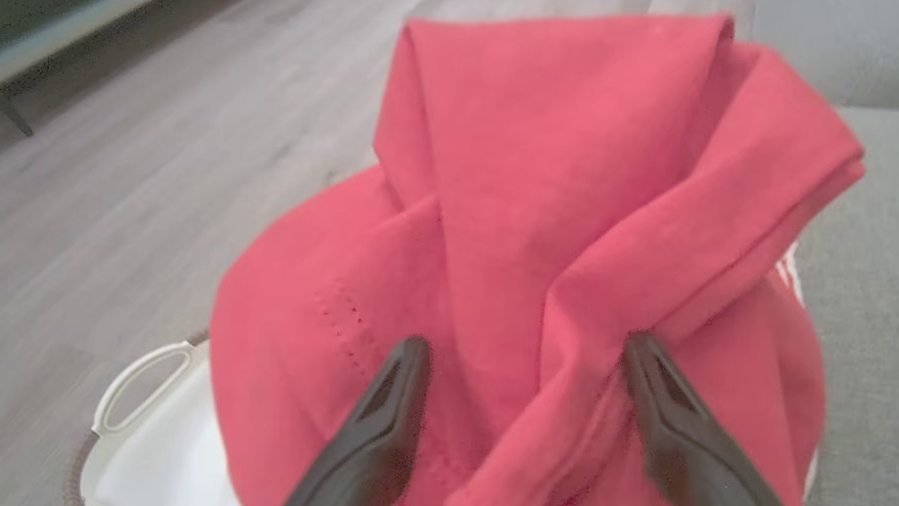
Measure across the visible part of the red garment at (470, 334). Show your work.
True span ≈ 16.1 cm
Edge pixels: (211, 334), (813, 334)
Span in the image = 813 - 211 = 602 px
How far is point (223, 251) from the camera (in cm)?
86.5
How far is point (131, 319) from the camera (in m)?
0.783
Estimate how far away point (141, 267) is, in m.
0.868
